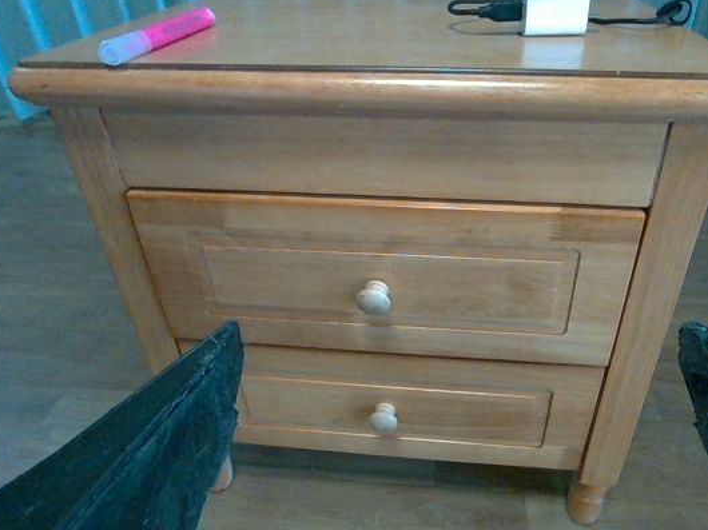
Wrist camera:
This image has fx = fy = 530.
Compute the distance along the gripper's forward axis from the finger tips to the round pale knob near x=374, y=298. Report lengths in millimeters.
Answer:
233
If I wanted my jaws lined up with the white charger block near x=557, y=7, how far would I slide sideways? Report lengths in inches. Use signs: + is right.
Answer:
+3.8
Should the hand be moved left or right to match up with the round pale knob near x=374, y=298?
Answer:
left
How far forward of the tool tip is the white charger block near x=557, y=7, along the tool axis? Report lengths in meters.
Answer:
0.325
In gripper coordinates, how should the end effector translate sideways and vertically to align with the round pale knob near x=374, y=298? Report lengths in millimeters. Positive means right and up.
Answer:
(-34, -178)
